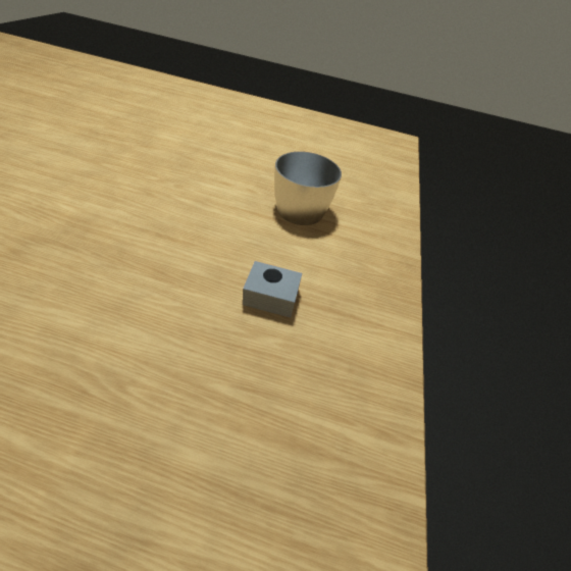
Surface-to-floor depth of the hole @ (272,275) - 3 cm
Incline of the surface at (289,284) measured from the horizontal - 0°
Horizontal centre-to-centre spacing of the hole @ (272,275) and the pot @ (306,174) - 22 cm
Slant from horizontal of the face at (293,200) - 84°
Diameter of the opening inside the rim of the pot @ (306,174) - 11 cm
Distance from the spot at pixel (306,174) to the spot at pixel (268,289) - 30 cm
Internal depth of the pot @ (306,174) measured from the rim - 9 cm
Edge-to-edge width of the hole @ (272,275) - 3 cm
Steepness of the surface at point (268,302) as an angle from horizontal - 90°
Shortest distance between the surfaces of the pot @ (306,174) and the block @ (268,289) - 14 cm
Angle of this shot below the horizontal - 49°
